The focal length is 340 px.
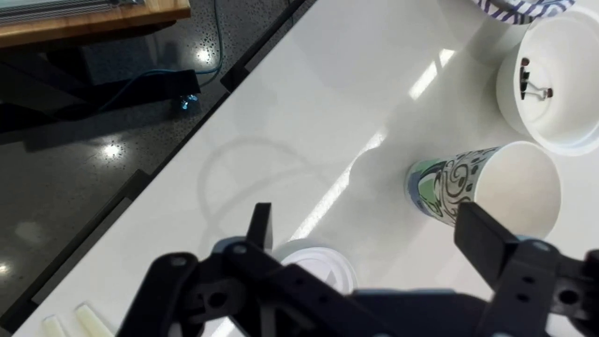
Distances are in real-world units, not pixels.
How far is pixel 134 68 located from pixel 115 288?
0.955 m

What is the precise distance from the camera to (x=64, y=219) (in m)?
1.039

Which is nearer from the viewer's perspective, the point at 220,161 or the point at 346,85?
the point at 220,161

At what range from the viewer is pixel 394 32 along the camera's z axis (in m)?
0.348

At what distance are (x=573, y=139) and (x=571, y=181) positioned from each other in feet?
0.218

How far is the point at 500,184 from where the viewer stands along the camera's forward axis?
28.8 centimetres

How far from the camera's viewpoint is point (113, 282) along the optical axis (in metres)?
0.292

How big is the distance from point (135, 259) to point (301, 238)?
148mm

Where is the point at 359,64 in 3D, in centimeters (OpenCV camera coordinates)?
(5.8, -10.5, 34.0)

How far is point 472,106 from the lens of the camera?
374 mm

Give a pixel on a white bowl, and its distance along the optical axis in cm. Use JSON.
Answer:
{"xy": [510, 93], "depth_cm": 33.0}

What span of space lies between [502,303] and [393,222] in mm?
277

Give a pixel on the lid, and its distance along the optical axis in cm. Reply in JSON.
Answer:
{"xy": [328, 267], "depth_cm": 33.9}

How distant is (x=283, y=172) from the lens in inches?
12.79

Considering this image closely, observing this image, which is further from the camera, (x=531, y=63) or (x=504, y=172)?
(x=531, y=63)

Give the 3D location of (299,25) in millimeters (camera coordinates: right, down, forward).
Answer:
(-1, -138, 326)

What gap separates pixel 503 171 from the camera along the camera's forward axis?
0.275m

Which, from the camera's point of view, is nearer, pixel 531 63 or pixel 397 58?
pixel 397 58

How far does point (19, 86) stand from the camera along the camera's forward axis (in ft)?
2.268
